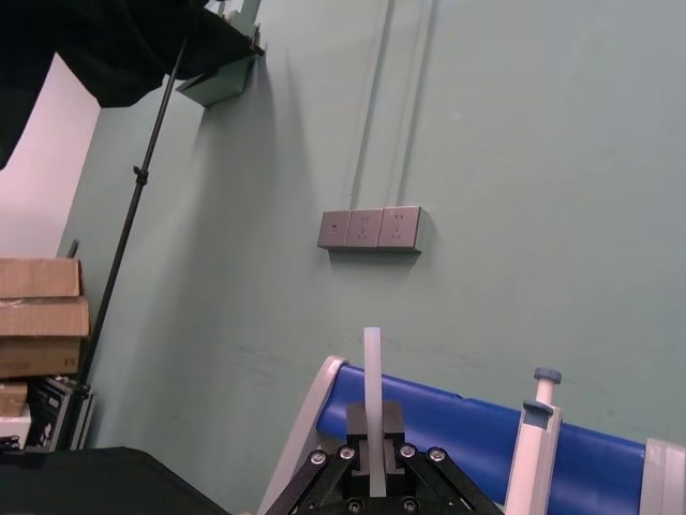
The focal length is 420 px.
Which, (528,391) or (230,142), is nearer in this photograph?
(528,391)

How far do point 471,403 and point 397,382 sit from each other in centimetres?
7.2

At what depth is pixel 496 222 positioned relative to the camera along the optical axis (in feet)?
2.57

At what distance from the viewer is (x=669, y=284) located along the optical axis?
59.7cm

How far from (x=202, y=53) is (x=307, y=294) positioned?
2.683 feet

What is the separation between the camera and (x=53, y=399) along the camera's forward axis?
4.937ft

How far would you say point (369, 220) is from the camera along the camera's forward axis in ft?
3.05

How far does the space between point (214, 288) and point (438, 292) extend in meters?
0.76

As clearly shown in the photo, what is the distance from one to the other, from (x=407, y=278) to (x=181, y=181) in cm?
112.2

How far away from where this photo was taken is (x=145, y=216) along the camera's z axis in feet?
5.77

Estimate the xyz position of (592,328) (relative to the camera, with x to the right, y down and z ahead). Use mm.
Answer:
(377, 99, 644)

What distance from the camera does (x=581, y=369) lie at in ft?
2.10

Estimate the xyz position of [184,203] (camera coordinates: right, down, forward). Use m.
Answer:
(-0.604, -0.228, 1.568)

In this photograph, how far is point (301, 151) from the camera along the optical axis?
1202mm

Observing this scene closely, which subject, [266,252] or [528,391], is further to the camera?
[266,252]

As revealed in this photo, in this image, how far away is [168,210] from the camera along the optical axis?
1.64m
